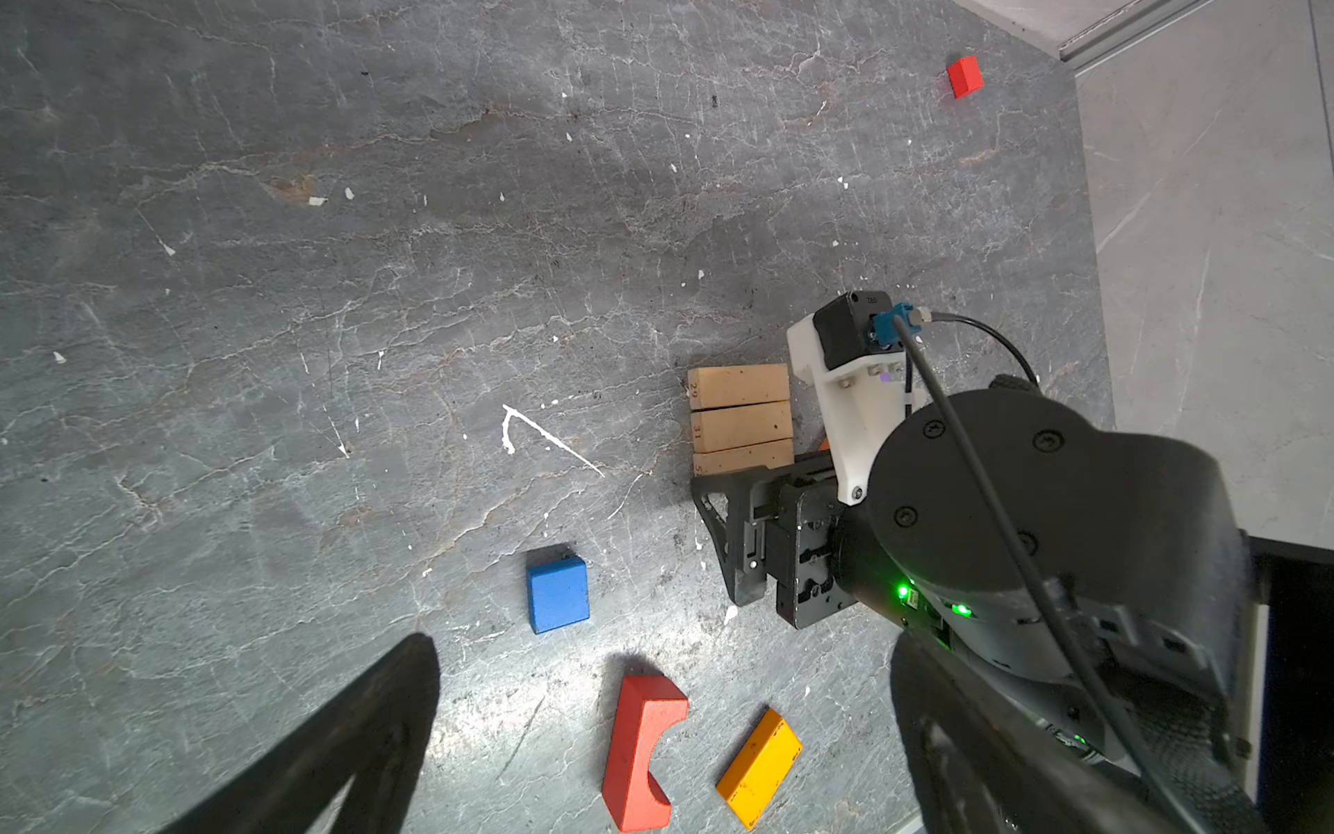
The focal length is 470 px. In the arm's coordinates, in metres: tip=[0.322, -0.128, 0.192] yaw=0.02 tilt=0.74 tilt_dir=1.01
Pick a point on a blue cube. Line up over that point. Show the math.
Blue cube: at (558, 583)
Going straight down, the gripper lands at: (514, 537)
Gap right in the image ≈ 0.022 m
Gap up in the image ≈ -0.022 m
Image right, in the arm's axes = (cos(yaw), sin(yaw)) = (cos(0.02), sin(0.02)) = (1.000, 0.020)
Image up, in the arm's axes = (-sin(yaw), cos(yaw)) = (-0.020, 1.000)
Move = gap right × image right + gap up × image up = 0.022 × (1.000, 0.020) + (-0.022) × (-0.020, 1.000) = (0.022, -0.022) m
New position = tip + move = (0.322, -0.128) + (0.022, -0.022) = (0.344, -0.150) m
Length of the move = √(0.022² + (-0.022)²) = 0.031 m
Already lined up (within 0.02 m)? 0.031 ≥ 0.02, so no
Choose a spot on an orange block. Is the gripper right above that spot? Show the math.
Orange block: at (650, 707)
Going straight down, the gripper lands at: (514, 537)
Gap right in the image ≈ 0.071 m
Gap up in the image ≈ -0.086 m
Image right, in the arm's axes = (cos(yaw), sin(yaw)) = (cos(0.02), sin(0.02)) = (1.000, 0.020)
Image up, in the arm's axes = (-sin(yaw), cos(yaw)) = (-0.020, 1.000)
Move = gap right × image right + gap up × image up = 0.071 × (1.000, 0.020) + (-0.086) × (-0.020, 1.000) = (0.073, -0.085) m
New position = tip + move = (0.322, -0.128) + (0.073, -0.085) = (0.395, -0.213) m
Length of the move = √(0.073² + (-0.085)²) = 0.112 m
Lined up (within 0.02 m)? 0.112 ≥ 0.02, so no
